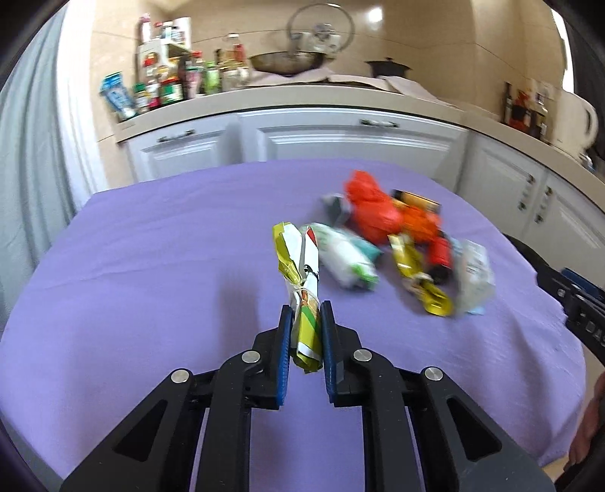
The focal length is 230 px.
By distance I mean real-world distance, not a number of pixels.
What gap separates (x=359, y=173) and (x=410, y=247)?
0.113 meters

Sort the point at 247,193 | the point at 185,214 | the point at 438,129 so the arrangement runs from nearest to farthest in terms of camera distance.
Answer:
the point at 185,214 → the point at 247,193 → the point at 438,129

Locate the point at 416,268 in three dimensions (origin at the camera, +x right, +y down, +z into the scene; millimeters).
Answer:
(94, 12, 181)

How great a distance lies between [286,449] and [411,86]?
1076 millimetres

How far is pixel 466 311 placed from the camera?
0.505ft

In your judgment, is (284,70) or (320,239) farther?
(284,70)

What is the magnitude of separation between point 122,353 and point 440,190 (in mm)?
494

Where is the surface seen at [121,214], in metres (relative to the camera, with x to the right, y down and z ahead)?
(-0.320, -0.070, 0.305)

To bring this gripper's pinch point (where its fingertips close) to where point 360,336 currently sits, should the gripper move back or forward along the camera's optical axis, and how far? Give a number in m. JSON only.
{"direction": "forward", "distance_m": 0.023}

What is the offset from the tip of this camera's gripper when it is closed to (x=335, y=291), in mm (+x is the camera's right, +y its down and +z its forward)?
(25, -5, 56)

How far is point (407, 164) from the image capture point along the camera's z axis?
0.671m

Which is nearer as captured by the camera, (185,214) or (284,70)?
(185,214)

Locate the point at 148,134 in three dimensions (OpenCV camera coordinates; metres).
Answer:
(-0.474, -0.361, 0.513)

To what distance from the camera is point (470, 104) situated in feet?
2.096

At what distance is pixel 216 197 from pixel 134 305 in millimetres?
209

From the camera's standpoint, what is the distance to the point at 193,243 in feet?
0.790

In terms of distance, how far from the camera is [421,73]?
86.8 cm

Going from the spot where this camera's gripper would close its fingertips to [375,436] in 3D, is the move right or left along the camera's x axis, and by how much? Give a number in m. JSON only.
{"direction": "right", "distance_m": 0.018}

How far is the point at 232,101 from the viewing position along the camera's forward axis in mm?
515

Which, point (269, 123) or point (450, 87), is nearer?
point (269, 123)

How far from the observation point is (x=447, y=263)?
18.0cm

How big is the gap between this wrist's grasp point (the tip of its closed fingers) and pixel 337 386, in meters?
0.065

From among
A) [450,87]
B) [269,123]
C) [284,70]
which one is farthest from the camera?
[450,87]

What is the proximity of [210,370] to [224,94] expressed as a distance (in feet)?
2.131

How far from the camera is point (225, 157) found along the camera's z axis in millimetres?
619

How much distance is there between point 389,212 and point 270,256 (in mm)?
126

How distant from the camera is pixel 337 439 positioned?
0.099m
